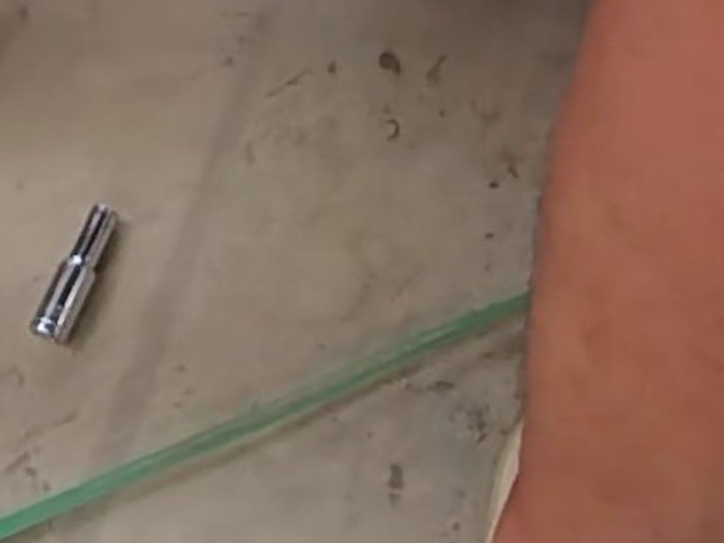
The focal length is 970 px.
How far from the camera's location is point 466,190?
21.71 inches

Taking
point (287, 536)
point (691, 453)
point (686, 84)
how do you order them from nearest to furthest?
point (686, 84)
point (691, 453)
point (287, 536)

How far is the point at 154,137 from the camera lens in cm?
56.5

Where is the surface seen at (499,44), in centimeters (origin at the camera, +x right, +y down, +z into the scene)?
(8.2, -13.5, 57.6)

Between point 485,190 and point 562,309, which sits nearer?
point 562,309

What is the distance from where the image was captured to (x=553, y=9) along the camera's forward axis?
58.2 cm

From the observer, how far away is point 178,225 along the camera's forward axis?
0.547 m

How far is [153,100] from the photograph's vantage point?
572 millimetres

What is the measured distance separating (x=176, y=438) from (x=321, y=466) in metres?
0.078

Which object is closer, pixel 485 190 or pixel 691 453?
pixel 691 453

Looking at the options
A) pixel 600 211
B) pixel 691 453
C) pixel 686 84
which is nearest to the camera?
pixel 686 84

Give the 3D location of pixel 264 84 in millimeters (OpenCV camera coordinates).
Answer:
(-58, -110, 573)

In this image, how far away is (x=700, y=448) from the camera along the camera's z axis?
0.188m

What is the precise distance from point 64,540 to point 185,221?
0.181 meters

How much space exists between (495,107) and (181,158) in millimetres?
185

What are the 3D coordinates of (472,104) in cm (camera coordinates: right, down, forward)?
(6.5, -9.8, 56.7)

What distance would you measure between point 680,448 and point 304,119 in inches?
15.87

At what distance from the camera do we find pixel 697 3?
12.1cm

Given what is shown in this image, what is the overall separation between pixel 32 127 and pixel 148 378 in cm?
17.3

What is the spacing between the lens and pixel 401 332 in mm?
520

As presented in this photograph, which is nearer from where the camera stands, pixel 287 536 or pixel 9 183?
pixel 287 536

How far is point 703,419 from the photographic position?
180mm
